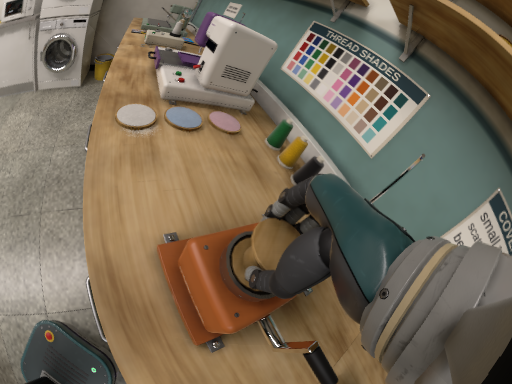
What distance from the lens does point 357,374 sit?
263 millimetres

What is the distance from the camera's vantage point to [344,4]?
470 millimetres

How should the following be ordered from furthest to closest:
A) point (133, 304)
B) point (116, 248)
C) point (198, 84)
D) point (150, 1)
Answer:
point (150, 1) > point (198, 84) > point (116, 248) > point (133, 304)

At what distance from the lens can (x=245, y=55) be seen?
510mm

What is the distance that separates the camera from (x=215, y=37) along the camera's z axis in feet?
1.525

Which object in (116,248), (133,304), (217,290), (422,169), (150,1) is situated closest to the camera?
(217,290)

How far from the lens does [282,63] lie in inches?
31.00

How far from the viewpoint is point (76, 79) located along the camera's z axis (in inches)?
48.80

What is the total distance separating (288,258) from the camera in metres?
0.103

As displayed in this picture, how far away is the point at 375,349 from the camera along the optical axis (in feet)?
0.146

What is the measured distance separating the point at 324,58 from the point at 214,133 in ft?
1.782

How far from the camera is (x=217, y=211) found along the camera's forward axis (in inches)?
15.03

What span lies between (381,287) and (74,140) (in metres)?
1.852

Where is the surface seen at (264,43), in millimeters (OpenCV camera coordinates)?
(27, -472, 494)

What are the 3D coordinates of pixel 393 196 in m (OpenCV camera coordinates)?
(0.435, 0.014, 0.510)

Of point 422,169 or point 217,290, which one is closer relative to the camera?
point 217,290

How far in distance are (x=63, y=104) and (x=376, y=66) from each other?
2464 mm

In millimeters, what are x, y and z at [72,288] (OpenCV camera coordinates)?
(-945, 497, 591)

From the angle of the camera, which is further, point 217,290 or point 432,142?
point 432,142

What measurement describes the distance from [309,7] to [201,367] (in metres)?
1.240

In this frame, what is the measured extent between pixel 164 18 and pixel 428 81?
2.828 metres

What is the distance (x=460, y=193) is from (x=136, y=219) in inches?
30.97

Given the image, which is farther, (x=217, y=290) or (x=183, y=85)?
(x=183, y=85)
